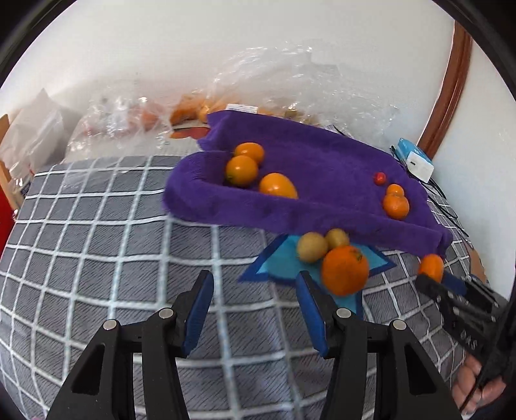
If depth is the z coordinate along the optical axis, pointing away from the lens, is the depth of the small red fruit at x=380, y=178 higher than that of the smooth orange at x=344, y=268?
=> yes
Is the horizontal gap from the small red fruit at x=380, y=178 to the right edge bigger than half the image width?
=> no
If rows were numbered upward starting from the bottom edge, which of the smooth orange at x=344, y=268 or the small red fruit at x=380, y=178 would be in a lower-numbered row?
=> the smooth orange
